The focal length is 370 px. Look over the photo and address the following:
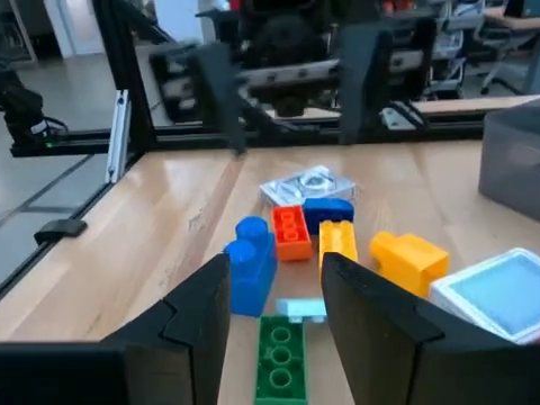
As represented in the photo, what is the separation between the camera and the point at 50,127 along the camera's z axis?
2.175ft

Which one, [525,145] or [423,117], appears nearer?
[525,145]

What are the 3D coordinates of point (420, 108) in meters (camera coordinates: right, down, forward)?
(0.258, -0.162, 0.652)

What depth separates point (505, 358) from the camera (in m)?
0.04

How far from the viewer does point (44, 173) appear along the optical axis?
8.614 feet

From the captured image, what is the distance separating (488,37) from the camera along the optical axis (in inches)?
129.13

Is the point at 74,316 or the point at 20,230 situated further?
the point at 20,230

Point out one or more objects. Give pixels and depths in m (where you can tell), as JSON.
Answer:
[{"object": "red brick", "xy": [291, 235], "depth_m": 0.347}, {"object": "blue brick", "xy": [250, 268], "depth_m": 0.275}, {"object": "green studded brick", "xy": [280, 357], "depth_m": 0.242}, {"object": "yellow brick", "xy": [339, 250]}]

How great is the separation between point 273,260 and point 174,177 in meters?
0.26

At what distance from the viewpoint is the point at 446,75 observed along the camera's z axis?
196.1 centimetres

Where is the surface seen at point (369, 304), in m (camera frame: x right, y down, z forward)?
(0.020, 0.021, 0.076)

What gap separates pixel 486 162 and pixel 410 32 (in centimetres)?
22.4

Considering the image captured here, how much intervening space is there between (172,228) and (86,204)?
15.4cm

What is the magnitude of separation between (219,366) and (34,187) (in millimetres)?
2889

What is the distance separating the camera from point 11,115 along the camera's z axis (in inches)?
23.83

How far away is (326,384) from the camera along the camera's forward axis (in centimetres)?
24.0

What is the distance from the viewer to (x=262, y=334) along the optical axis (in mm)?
253

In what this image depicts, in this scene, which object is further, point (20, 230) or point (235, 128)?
point (20, 230)
